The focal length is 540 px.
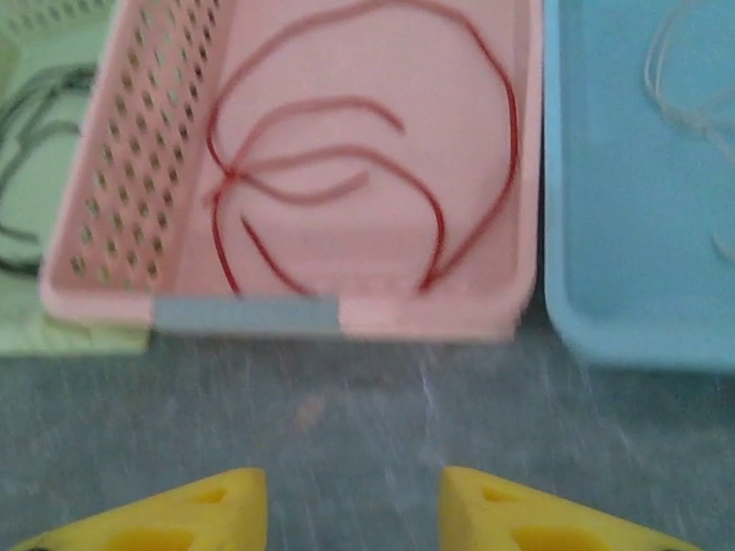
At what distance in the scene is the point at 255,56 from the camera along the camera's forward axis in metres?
0.355

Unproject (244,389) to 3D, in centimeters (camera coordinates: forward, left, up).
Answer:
(28.4, 6.5, -6.1)

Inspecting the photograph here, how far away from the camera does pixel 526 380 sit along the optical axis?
242mm

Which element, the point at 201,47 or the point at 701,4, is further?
the point at 201,47

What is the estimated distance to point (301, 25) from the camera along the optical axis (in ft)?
1.162

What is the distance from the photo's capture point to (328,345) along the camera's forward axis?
277mm

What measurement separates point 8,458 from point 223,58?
0.289 metres

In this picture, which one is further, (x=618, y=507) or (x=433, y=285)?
(x=433, y=285)

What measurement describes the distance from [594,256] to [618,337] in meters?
0.099

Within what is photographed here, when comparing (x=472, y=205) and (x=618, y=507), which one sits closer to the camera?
(x=618, y=507)

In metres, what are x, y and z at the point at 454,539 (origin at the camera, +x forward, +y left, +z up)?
(0.080, -0.013, -0.040)

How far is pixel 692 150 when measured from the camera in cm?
25.0

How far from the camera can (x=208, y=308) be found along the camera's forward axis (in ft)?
0.671

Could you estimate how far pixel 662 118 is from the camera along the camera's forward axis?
26.0cm

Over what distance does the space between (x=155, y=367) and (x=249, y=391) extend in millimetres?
65

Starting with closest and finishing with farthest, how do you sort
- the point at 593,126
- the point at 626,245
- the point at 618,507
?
the point at 618,507 → the point at 626,245 → the point at 593,126

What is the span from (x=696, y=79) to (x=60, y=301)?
0.308 meters

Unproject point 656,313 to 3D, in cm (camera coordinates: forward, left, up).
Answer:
(23.1, -12.2, -1.6)

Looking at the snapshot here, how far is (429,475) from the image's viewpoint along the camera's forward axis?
24.1 centimetres

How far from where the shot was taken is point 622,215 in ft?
0.820

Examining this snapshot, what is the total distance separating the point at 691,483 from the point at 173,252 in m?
0.276

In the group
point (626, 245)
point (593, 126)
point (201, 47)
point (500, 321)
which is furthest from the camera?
point (201, 47)

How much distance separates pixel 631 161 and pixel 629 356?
0.138 meters
